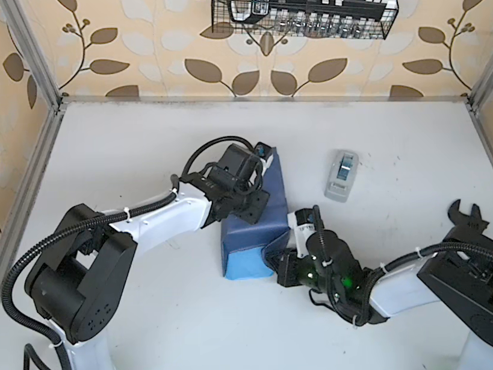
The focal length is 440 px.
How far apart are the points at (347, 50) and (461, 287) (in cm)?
76.0
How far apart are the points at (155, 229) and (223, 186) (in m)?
0.19
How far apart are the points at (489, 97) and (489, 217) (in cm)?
39.3
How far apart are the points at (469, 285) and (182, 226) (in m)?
0.36
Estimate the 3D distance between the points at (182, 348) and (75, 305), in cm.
47.8
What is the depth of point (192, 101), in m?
1.23
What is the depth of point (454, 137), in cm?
116.0
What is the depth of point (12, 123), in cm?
106.7
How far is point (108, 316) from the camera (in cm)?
51.0
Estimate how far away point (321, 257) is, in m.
0.73
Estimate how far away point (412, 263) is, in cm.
59.2
